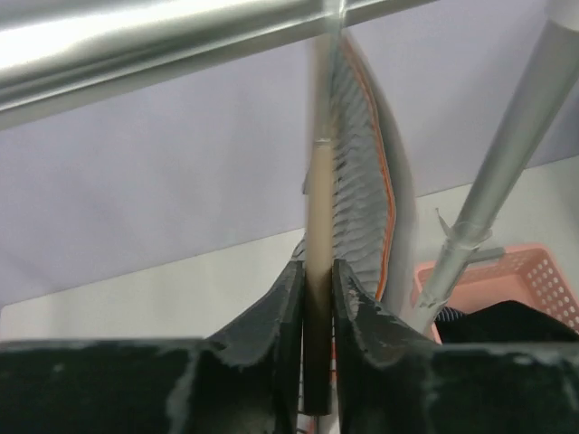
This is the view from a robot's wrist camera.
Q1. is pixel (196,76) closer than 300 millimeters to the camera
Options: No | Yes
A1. No

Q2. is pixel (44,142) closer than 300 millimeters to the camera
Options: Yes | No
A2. No

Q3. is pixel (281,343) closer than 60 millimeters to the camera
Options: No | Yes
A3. No

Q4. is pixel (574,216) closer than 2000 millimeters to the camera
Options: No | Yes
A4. Yes

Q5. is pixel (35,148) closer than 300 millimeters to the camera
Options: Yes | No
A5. No

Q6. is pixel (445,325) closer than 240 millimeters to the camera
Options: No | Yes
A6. No

